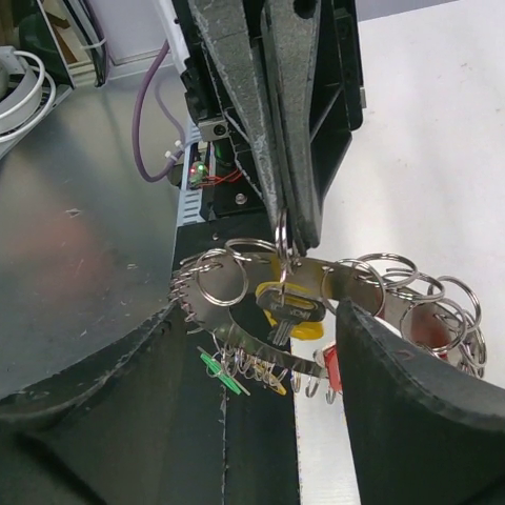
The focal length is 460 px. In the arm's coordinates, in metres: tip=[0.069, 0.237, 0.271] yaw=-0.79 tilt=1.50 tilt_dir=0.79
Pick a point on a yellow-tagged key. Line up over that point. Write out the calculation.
Yellow-tagged key: pixel (289, 312)
Where the gripper would land: (337, 465)
Error right in the picture ≈ 0.008 m (as if seen from straight overhead; perspective puts the point's pixel left of the landing spot)
Error up in the picture ≈ 0.006 m
Picture right, in the arm's axes = (cos(yaw), sin(yaw)) = (cos(-0.79), sin(-0.79)) = (0.704, -0.710)
Picture up, in the arm's axes = (-sin(yaw), cos(yaw)) = (0.710, 0.704)
Move = error right × picture right + error up × picture up = 0.008 × (0.704, -0.710) + 0.006 × (0.710, 0.704) = (0.010, -0.001) m
Goal = tip + move = (0.069, 0.237) + (0.010, -0.001) = (0.079, 0.236) m
Distance to move = √(0.010² + (-0.001)²) = 0.010 m
Lined up before the move (within 0.02 m)? 0.010 < 0.02, so yes
